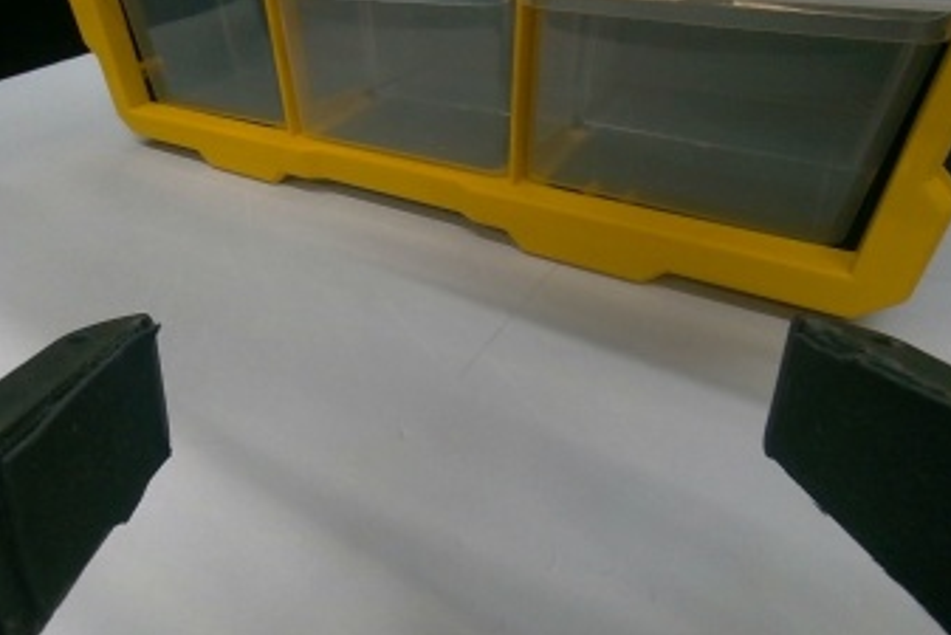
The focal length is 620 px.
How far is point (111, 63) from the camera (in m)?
0.342
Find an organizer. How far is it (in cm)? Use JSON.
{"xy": [698, 134], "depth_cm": 20.4}
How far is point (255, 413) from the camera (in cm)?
19.3
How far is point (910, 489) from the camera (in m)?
0.069
